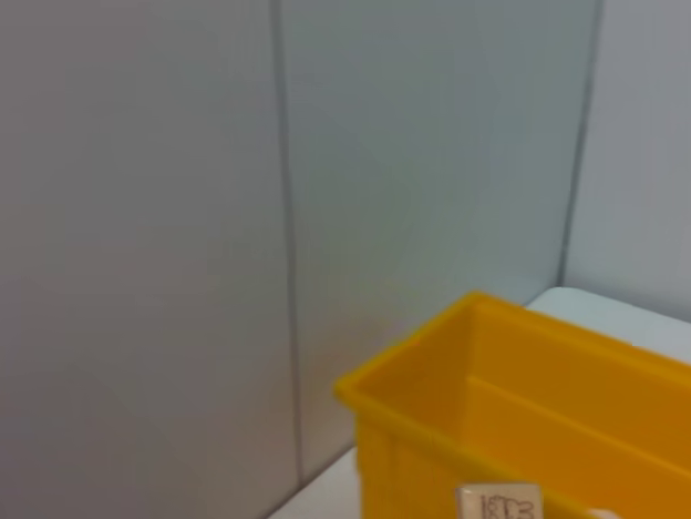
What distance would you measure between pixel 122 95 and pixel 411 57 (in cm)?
19.9

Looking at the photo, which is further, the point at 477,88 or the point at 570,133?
the point at 570,133

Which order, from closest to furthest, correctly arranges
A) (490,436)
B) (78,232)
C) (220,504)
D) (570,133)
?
(78,232)
(220,504)
(490,436)
(570,133)

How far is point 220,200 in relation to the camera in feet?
1.030

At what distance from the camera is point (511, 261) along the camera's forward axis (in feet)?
2.009

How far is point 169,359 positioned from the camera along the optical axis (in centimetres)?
31.7

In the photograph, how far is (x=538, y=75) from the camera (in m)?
0.551

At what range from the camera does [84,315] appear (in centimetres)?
27.4

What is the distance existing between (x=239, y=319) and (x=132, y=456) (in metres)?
0.082

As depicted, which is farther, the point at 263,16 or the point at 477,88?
the point at 477,88

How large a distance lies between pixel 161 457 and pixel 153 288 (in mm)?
91

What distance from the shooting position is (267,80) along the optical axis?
317 millimetres

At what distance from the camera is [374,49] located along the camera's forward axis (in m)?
0.375

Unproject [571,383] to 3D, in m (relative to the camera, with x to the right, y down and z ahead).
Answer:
(0.132, 0.072, 0.397)

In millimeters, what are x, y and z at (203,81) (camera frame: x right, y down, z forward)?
(-61, -76, 288)

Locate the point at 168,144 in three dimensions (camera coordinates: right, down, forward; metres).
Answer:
(-0.074, -0.048, 0.283)

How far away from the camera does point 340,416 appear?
1.492ft

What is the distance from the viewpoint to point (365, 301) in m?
0.438

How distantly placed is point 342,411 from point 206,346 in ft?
0.496

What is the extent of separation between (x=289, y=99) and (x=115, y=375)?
15.3cm

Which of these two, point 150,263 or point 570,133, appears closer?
point 150,263

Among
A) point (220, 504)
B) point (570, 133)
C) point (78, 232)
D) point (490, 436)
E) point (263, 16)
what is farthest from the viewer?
point (570, 133)

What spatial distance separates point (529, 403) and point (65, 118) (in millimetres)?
311
